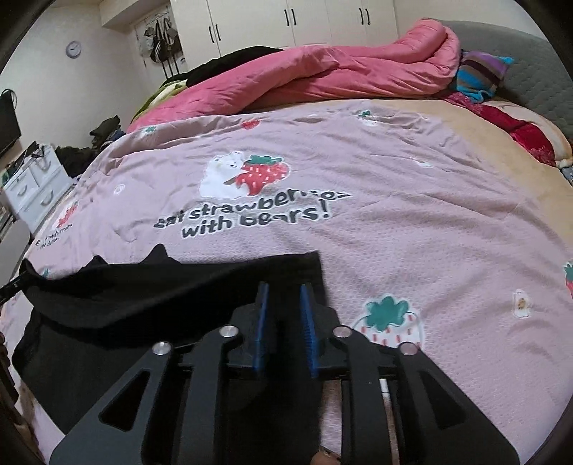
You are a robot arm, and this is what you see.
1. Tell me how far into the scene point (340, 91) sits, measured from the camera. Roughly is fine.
roughly 62 centimetres
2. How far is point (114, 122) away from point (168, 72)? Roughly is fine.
roughly 126 centimetres
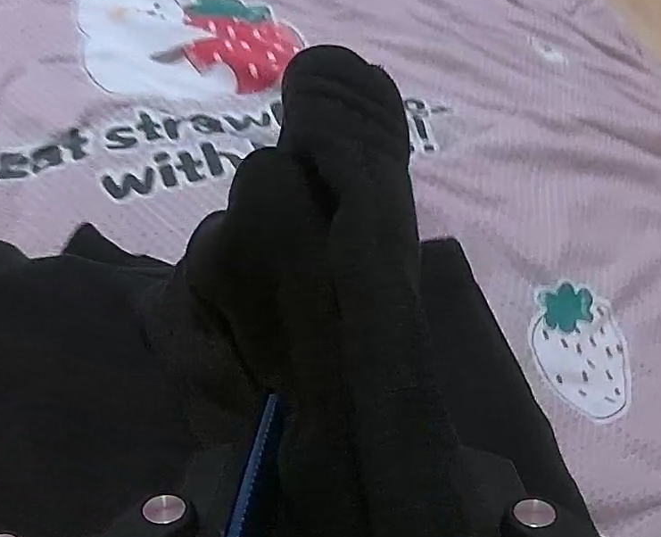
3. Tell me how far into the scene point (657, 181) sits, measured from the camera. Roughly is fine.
roughly 33 centimetres
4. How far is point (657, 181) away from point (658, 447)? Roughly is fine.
roughly 19 centimetres
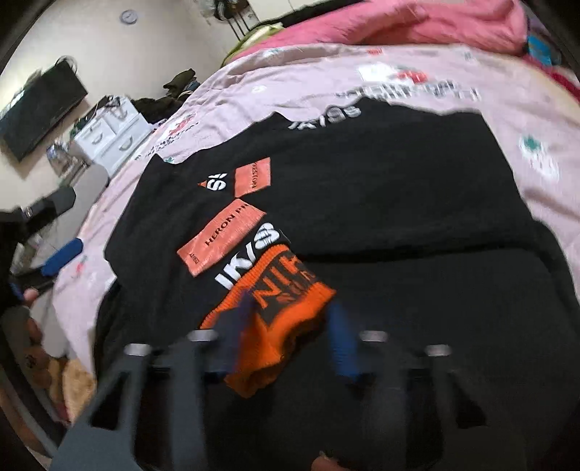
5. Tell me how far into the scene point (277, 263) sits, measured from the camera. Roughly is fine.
roughly 13 centimetres
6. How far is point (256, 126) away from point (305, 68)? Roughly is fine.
roughly 31 centimetres
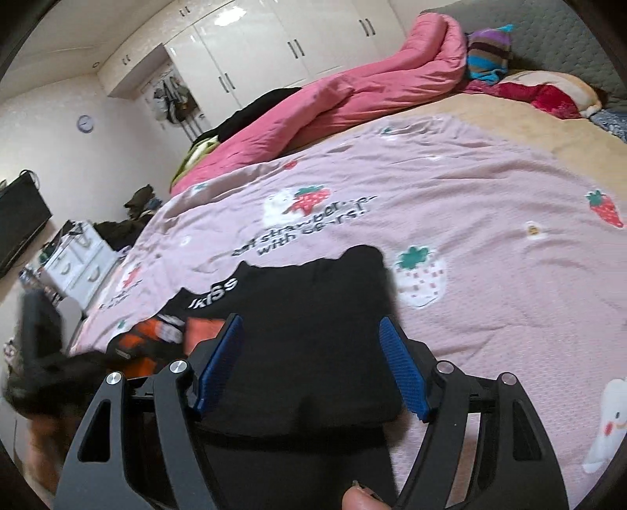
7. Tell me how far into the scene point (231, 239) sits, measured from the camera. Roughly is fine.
roughly 46 centimetres
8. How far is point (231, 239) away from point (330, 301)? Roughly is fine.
roughly 30 centimetres
